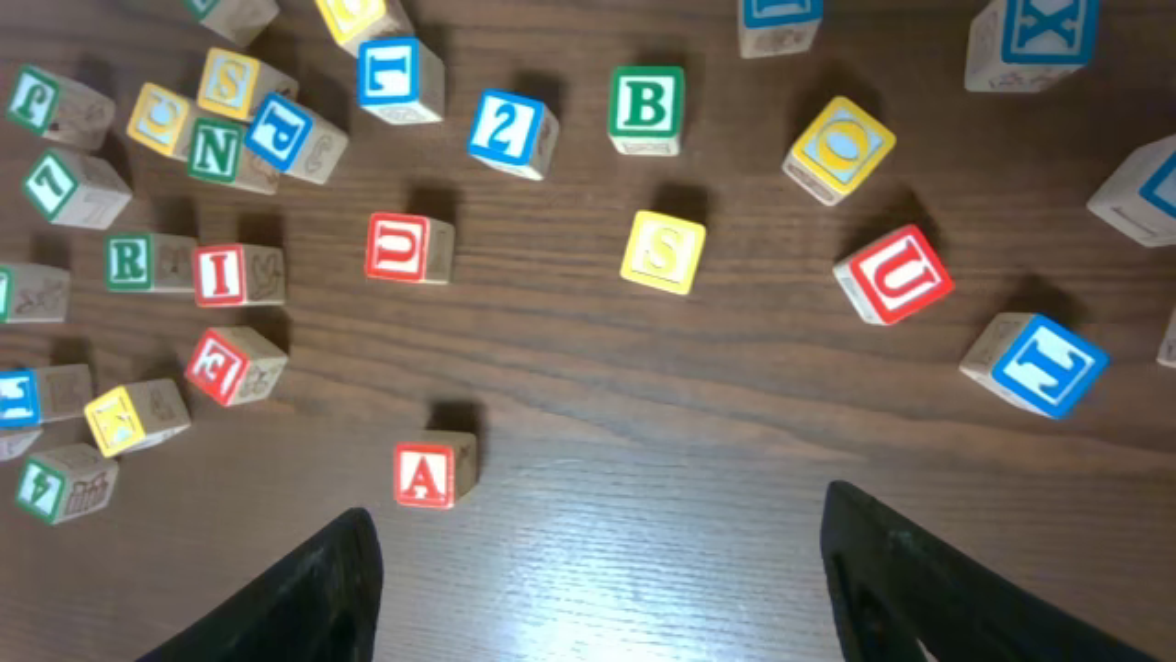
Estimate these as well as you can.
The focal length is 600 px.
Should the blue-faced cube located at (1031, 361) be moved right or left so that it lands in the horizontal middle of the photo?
Left
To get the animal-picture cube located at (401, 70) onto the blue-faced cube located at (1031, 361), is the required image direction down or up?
Down
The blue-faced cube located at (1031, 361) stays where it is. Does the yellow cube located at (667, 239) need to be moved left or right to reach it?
Right
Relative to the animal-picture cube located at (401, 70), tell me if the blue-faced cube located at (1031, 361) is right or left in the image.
Right
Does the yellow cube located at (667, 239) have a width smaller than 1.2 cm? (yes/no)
No
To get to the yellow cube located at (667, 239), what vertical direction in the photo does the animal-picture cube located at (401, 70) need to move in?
Down
